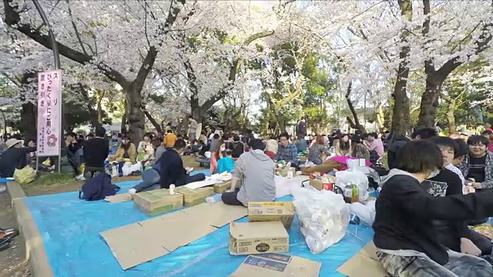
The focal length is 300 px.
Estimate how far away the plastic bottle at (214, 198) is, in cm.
477.0
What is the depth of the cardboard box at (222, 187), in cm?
520.7
